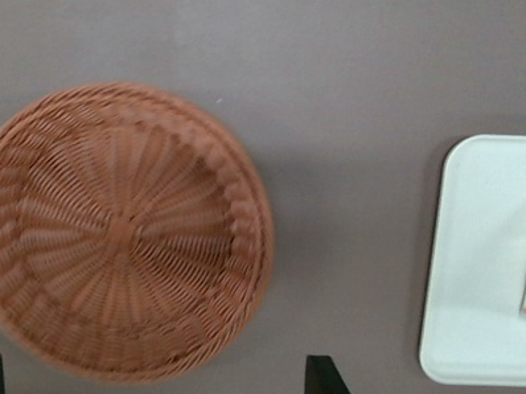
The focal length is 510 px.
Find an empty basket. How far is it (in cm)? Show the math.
Position in the image: (118, 232)
Opposite edges: (118, 83), (118, 381)
Size in the image = 381 - 83 = 298 px
Real size ≈ 29.0 cm
Distance from the camera = focal length · real size / size in the image = 510 · 29.0 / 298 = 49.6 cm
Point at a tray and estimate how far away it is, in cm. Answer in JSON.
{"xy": [471, 271], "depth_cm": 52.7}
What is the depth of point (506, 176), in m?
0.504
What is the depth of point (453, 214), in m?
0.514
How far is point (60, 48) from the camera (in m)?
0.497
